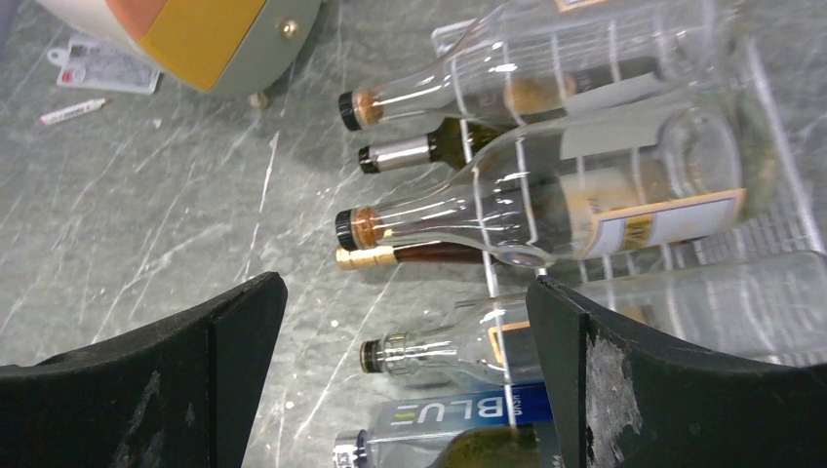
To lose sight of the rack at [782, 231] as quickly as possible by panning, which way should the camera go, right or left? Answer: left
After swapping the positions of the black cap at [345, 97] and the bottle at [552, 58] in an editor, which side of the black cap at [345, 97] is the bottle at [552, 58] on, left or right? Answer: left
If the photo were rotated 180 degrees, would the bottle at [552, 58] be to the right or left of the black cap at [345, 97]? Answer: left
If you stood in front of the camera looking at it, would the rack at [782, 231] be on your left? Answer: yes
